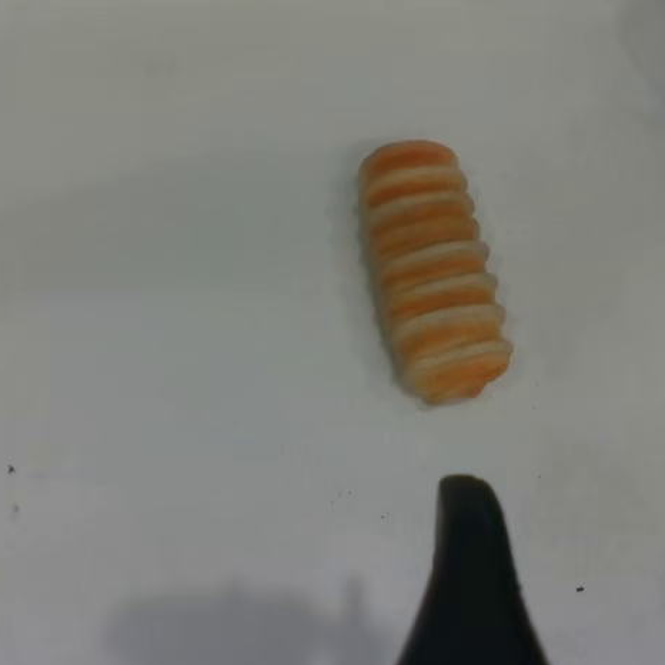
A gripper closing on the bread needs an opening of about 64 mm.
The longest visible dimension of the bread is 148 mm.
